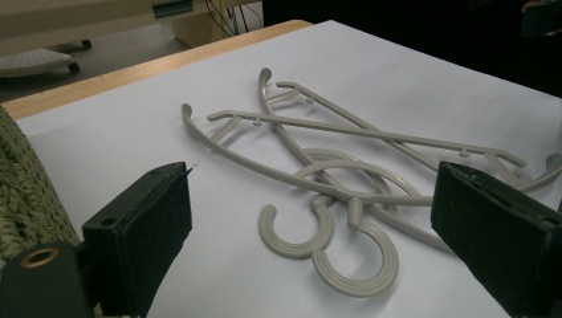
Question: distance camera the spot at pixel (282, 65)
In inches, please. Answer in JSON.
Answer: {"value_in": 19.0}

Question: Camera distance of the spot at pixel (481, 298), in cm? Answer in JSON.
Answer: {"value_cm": 21.4}

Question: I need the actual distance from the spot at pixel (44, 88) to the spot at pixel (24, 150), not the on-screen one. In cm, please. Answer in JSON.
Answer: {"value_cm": 160.0}

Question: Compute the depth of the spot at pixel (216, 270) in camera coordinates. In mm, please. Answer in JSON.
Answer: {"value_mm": 222}

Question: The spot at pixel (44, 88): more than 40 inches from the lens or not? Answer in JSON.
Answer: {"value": true}

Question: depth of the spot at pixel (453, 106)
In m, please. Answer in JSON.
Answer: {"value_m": 0.411}

